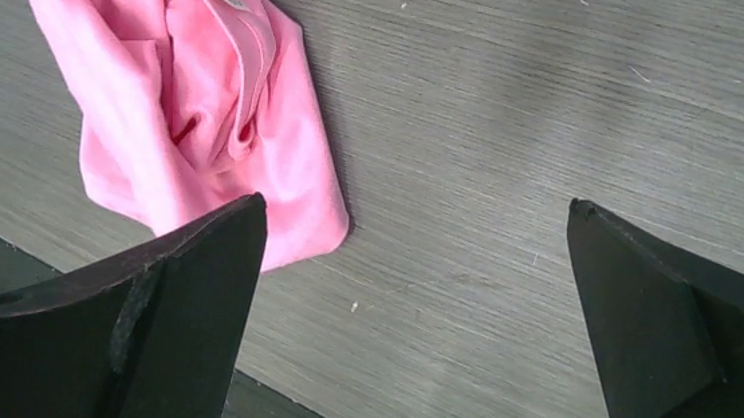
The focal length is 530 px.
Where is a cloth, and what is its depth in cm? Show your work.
Position in the image: (187, 75)
Endpoints: (61, 69), (271, 3)
Apparent span = sqrt((271 - 61)^2 + (69 - 3)^2) = 220 px
True span: about 12.6 cm
Distance from the camera = focal length * true span / apparent span = 530 * 12.6 / 220 = 30.4 cm
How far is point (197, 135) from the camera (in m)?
0.302
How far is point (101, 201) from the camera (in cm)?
36.8
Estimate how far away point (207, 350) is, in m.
0.111
